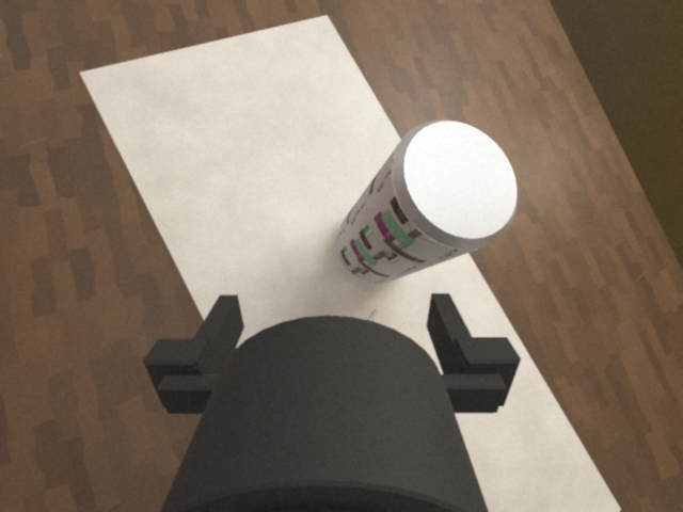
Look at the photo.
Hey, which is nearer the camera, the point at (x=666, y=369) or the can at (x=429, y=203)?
the can at (x=429, y=203)
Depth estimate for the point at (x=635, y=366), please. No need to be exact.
0.29 m
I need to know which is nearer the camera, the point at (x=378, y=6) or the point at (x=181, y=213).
the point at (x=181, y=213)
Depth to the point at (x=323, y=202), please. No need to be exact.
0.26 m
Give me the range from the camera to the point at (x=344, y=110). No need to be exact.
0.28 m
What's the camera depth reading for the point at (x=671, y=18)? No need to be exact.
0.42 m
